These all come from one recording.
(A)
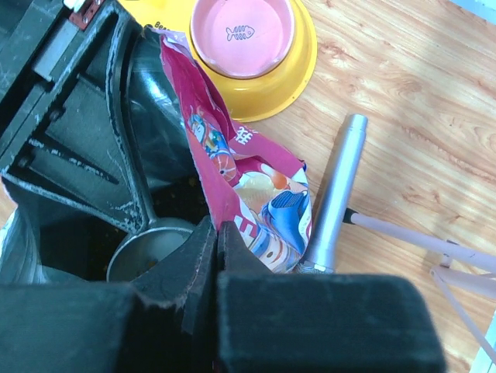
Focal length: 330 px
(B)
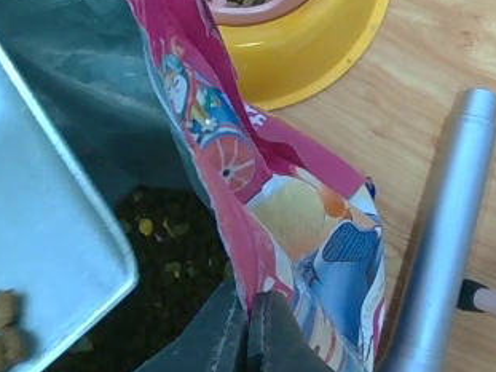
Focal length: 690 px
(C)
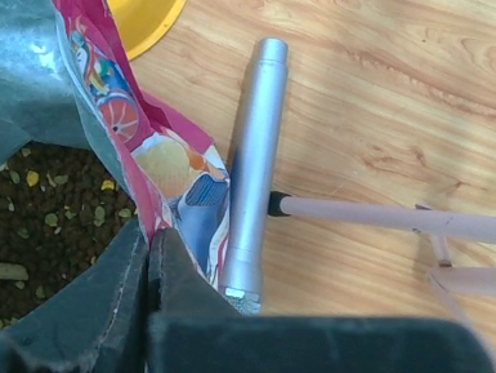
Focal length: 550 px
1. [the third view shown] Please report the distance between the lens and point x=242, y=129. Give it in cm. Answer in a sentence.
The camera sees point x=242, y=129 at a depth of 44 centimeters.
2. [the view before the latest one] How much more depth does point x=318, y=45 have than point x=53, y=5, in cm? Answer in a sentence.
Behind point x=53, y=5, at a greater camera distance, sits point x=318, y=45, by 25 centimeters.
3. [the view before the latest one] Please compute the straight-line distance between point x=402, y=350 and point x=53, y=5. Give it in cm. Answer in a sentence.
Point x=402, y=350 and point x=53, y=5 are 29 centimeters apart.
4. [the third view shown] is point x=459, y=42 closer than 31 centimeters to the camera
no
